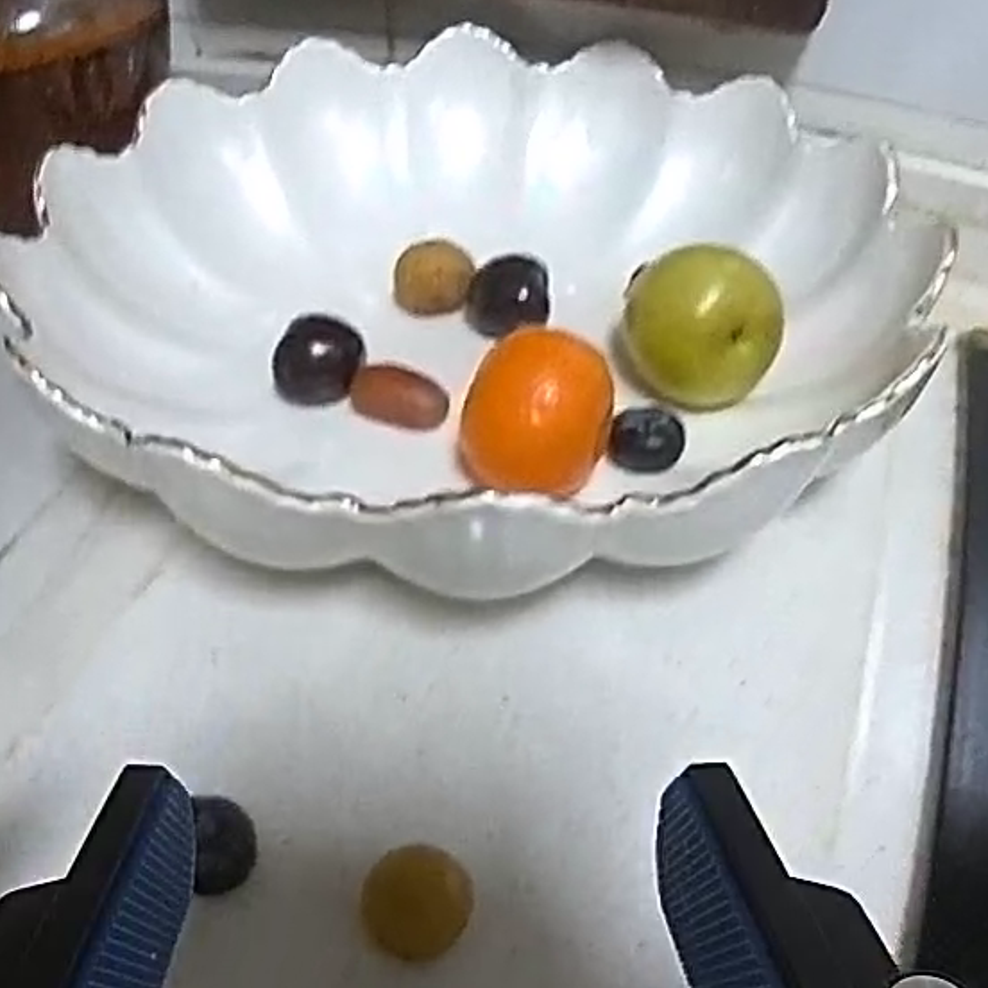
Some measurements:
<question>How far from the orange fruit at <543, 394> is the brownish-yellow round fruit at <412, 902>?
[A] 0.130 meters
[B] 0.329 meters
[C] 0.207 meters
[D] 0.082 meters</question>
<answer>A</answer>
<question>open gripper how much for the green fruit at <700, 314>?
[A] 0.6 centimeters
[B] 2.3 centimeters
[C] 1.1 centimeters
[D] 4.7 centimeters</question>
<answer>D</answer>
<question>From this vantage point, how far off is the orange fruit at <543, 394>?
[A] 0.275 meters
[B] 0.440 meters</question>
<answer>A</answer>
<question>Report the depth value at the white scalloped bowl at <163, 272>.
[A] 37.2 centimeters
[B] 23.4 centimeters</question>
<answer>A</answer>
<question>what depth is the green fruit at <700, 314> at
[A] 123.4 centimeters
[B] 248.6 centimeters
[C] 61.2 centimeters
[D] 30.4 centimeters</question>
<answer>D</answer>
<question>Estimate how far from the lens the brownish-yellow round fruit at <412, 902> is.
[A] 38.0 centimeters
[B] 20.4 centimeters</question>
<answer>B</answer>
